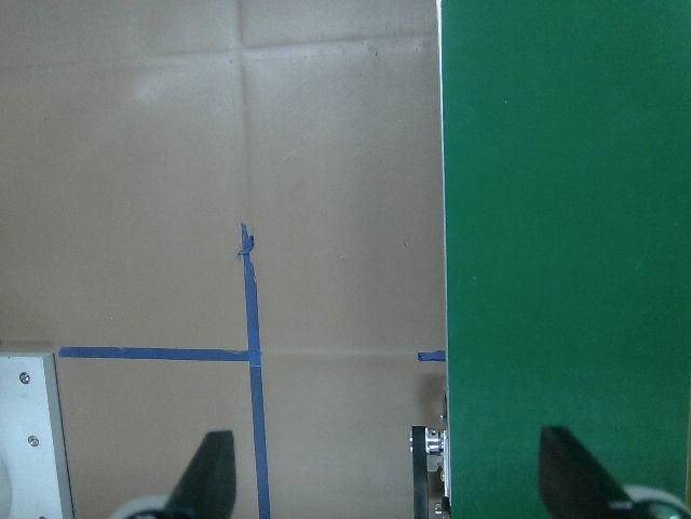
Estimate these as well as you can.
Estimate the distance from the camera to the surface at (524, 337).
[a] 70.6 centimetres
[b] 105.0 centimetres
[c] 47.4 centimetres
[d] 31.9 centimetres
[d] 31.9 centimetres
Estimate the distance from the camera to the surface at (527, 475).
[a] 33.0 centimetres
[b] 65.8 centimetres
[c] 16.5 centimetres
[a] 33.0 centimetres
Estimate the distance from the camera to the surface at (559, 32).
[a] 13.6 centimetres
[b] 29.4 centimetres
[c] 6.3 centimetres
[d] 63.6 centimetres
[b] 29.4 centimetres
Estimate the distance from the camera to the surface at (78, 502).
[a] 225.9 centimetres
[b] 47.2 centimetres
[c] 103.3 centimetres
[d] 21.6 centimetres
[b] 47.2 centimetres
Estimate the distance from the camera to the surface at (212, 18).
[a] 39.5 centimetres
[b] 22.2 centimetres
[a] 39.5 centimetres
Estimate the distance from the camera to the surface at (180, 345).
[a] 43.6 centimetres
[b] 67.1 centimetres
[a] 43.6 centimetres
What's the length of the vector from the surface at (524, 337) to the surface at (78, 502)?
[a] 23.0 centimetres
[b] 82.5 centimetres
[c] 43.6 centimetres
[c] 43.6 centimetres
